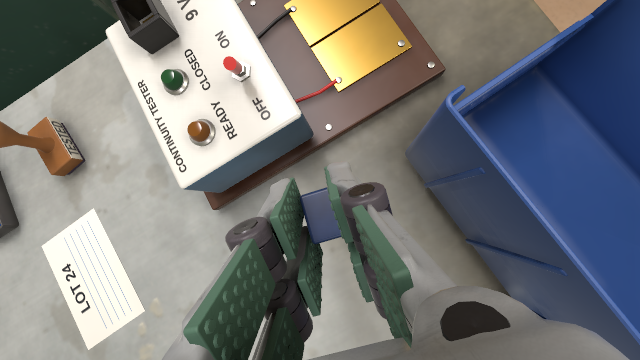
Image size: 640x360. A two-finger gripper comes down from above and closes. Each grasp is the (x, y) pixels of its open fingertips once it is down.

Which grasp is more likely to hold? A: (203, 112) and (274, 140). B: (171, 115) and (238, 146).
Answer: B

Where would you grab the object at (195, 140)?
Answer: [[183, 122], [223, 143]]

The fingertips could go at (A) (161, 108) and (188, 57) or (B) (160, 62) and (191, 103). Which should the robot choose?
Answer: B

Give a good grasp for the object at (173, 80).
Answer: [[158, 73], [195, 91]]

